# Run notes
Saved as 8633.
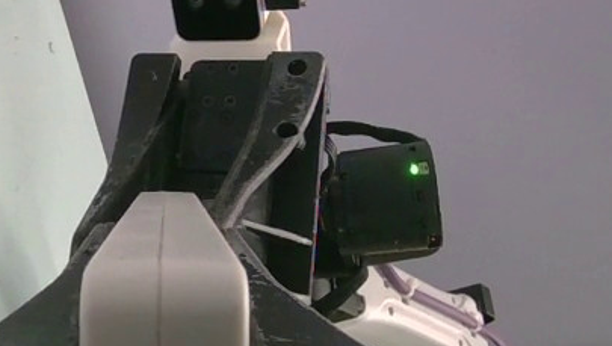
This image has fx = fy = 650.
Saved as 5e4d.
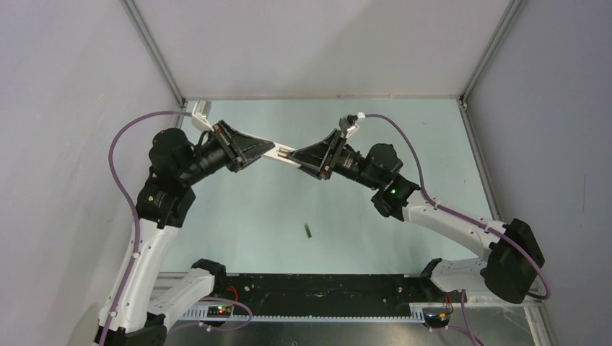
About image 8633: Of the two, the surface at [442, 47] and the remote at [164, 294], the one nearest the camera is the remote at [164, 294].
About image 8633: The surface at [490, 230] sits 87.2 centimeters from the camera.
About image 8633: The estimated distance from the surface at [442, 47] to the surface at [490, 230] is 23.6 centimeters.
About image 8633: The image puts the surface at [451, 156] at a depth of 85.7 centimeters.
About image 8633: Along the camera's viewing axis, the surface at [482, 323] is 55.7 centimeters out.
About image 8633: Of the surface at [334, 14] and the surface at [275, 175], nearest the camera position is the surface at [275, 175].
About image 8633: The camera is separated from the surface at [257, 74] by 28.0 centimeters.
